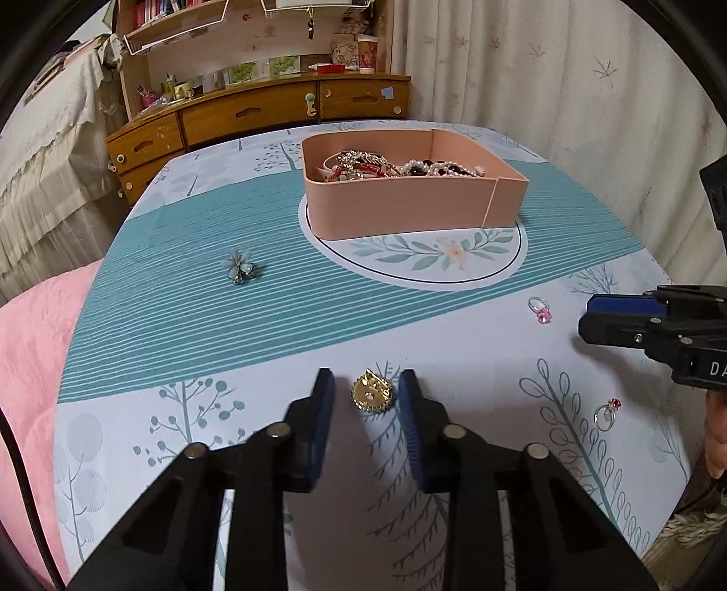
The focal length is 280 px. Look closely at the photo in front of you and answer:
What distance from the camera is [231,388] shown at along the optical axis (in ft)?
0.414

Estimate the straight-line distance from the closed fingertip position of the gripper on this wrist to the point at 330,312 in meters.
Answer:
0.045

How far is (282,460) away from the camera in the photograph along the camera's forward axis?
70 mm

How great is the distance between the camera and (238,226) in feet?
0.694

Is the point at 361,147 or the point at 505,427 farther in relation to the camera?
the point at 361,147

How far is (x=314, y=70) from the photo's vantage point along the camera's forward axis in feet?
3.219

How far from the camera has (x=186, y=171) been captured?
1.010 ft

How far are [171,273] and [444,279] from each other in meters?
0.199

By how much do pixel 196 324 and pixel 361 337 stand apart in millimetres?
102

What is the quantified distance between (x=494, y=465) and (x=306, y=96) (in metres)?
1.058

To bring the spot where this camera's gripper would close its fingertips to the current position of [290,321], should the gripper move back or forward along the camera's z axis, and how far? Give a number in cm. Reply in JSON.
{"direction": "forward", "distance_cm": 2.2}

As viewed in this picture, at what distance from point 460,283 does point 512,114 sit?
62.3cm

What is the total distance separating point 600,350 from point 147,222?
428 mm

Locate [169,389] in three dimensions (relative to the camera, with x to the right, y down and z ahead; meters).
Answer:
(-0.106, 0.045, 0.122)

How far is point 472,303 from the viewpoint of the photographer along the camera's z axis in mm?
163

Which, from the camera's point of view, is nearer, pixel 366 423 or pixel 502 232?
pixel 366 423

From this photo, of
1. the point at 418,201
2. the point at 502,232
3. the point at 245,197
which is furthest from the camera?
the point at 245,197

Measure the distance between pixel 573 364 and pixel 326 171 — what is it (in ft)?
0.814

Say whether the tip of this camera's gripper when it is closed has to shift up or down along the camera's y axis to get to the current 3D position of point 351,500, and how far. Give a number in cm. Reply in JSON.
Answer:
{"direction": "down", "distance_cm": 4.5}

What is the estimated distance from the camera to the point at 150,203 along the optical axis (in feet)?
0.841

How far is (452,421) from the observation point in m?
0.118

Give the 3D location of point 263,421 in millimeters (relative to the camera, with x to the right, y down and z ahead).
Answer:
(-46, 53, 117)

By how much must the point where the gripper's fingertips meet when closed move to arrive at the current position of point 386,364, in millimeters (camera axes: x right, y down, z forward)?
(13, -7, 6)

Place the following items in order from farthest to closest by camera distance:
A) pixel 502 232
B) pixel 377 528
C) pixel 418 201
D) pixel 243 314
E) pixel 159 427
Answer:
1. pixel 502 232
2. pixel 418 201
3. pixel 243 314
4. pixel 159 427
5. pixel 377 528

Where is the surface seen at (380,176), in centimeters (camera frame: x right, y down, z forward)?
(1.6, -11.6, 22.6)

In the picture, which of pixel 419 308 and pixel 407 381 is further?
pixel 419 308

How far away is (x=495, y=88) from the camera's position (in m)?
0.469
